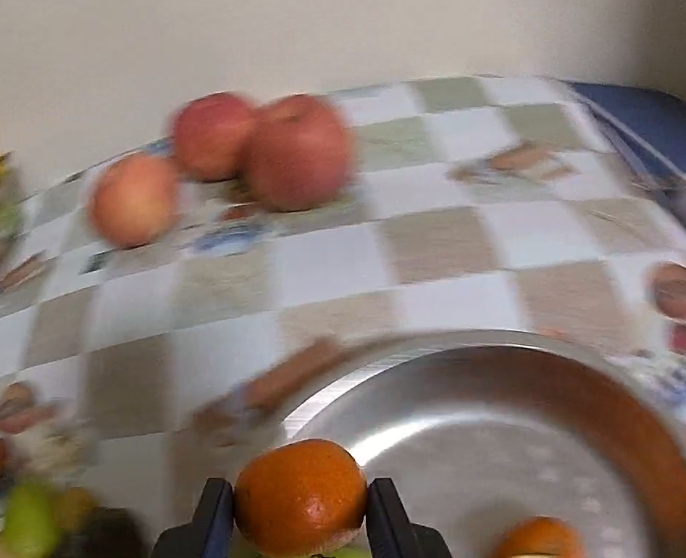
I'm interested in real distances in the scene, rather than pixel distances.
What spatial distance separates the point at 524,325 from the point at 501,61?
1.041 feet

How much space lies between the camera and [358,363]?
7.72 inches

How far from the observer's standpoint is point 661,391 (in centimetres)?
19.5

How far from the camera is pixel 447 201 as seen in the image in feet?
0.976

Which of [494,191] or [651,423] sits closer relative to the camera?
[651,423]

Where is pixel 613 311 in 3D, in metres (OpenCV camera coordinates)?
(0.157, 0.010, 0.223)

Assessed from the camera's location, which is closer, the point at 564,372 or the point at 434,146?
the point at 564,372

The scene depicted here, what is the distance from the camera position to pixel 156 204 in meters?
0.298

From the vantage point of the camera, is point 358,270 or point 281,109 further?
point 281,109

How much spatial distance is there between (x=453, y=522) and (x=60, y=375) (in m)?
0.262

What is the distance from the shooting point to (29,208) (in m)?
0.417

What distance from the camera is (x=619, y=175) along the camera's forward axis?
0.310 meters

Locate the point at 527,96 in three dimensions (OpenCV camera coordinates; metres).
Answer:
(0.172, -0.177, 0.367)

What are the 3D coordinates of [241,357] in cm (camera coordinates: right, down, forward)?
(-5.6, 4.3, 23.8)

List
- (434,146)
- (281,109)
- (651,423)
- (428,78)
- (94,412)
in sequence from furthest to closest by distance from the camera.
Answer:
(428,78) → (434,146) → (281,109) → (94,412) → (651,423)

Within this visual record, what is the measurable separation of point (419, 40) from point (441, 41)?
0.88 inches

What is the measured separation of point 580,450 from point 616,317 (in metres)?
0.083

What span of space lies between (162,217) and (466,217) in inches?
8.33

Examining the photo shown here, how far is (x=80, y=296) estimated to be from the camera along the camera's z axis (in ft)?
0.968

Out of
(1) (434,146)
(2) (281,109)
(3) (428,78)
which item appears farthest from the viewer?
(3) (428,78)

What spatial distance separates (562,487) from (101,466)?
25.0 cm

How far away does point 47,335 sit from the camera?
277mm

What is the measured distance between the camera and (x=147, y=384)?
0.782ft
